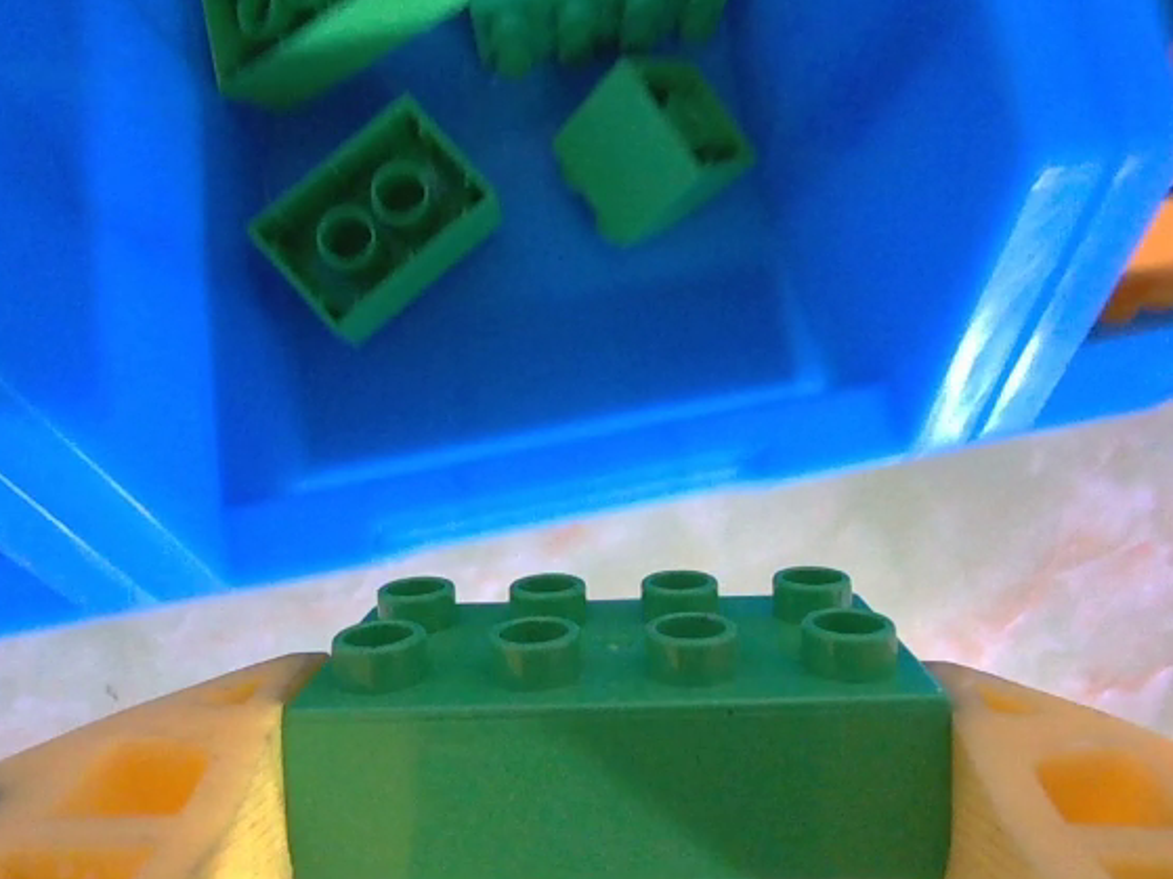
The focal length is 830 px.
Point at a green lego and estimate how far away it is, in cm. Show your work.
Pixel: (615, 749)
Opposite edges: (282, 738), (951, 725)
Size in the image = √((951 − 282)² + (738 − 725)²) = 669 px
Actual size ≈ 5.9 cm
Distance from the camera = focal length × actual size ÷ size in the image = 830 × 5.9 ÷ 669 = 7.3 cm
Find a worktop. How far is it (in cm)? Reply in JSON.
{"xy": [1150, 508], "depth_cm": 21.5}
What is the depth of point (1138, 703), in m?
0.210
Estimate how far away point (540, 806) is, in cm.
7.2
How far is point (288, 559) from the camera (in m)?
0.150
